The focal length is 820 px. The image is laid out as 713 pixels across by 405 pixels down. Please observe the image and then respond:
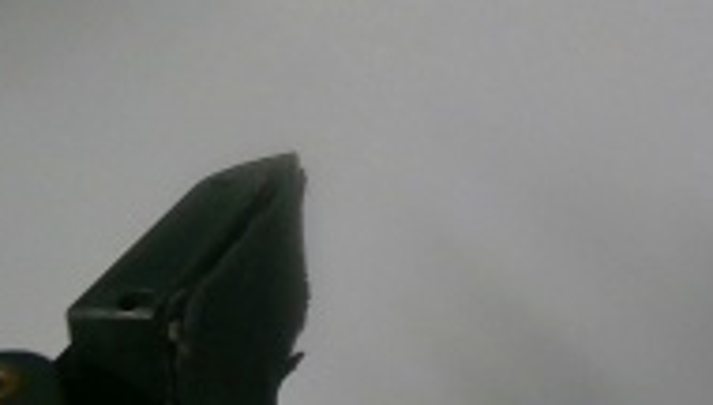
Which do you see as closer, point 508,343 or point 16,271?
point 508,343

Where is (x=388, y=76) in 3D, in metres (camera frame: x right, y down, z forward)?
(0.011, -0.039, 0.256)

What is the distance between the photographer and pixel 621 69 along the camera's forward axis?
0.231 meters

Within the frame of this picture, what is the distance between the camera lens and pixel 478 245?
0.210 m

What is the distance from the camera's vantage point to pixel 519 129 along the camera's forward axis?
0.750 feet

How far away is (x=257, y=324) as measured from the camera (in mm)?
83

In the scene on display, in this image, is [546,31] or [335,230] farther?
[546,31]

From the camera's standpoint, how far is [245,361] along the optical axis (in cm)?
8.1

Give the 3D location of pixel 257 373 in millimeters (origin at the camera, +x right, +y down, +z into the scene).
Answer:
(-9, 17, 84)

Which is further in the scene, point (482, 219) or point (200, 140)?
point (200, 140)

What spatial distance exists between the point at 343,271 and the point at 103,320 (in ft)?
0.489

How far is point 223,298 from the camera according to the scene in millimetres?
76

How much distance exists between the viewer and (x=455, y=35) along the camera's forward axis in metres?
0.258

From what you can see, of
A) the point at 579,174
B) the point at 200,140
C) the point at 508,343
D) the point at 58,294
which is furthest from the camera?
the point at 200,140

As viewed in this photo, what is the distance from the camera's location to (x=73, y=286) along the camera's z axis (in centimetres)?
24.1

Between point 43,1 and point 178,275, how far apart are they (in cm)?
28.6

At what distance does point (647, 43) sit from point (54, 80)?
19.9 centimetres

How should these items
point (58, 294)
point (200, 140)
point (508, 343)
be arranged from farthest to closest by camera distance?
1. point (200, 140)
2. point (58, 294)
3. point (508, 343)

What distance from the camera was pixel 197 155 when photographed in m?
0.258

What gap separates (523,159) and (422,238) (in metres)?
0.036

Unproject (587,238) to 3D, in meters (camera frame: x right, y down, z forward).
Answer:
(0.059, 0.009, 0.202)

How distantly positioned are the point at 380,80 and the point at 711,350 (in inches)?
5.07

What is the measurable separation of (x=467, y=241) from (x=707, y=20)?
10.3 centimetres
